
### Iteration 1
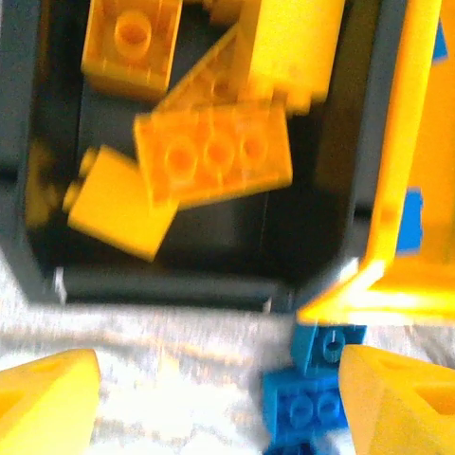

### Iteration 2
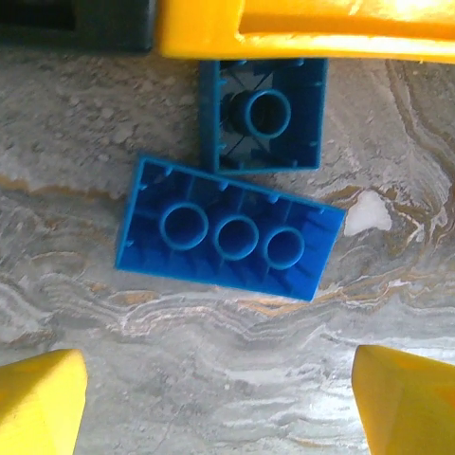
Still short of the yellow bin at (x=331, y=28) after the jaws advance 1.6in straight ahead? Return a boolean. False
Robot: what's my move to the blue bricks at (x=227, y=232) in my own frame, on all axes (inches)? 0.1in to the right, 0.9in up and 1.3in forward.
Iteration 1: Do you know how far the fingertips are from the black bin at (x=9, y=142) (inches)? 3.2in.
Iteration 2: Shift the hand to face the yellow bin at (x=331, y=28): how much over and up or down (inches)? 1.0in to the right and 3.0in up.
